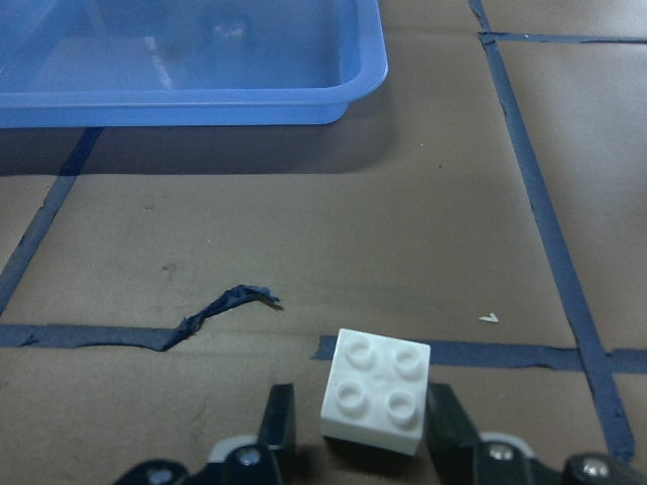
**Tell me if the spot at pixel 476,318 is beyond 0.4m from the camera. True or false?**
false

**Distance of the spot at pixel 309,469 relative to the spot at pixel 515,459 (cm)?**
7.2cm

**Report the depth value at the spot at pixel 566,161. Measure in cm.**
24.9cm

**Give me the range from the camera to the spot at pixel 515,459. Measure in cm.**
10.9cm

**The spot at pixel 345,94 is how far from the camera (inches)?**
9.1in

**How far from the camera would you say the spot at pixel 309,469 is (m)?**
0.156m

